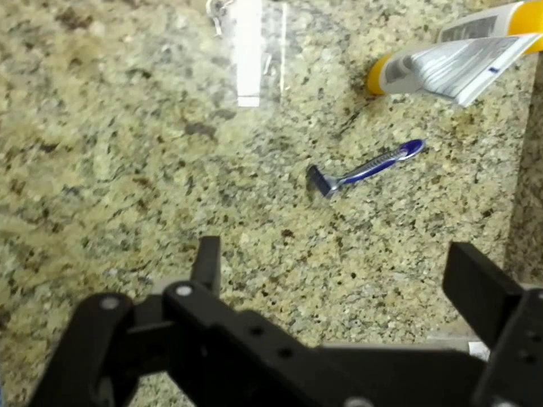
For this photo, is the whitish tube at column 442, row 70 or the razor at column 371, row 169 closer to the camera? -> The nearer one is the whitish tube.
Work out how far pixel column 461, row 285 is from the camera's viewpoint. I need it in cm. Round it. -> Depth: 15 cm.
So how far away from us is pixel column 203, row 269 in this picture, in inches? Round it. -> Maybe 5 in.
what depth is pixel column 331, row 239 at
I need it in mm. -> Looks like 441 mm.
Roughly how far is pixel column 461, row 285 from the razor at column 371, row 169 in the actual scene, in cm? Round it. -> Best guess: 28 cm.
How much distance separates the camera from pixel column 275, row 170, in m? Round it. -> Roughly 0.41 m.
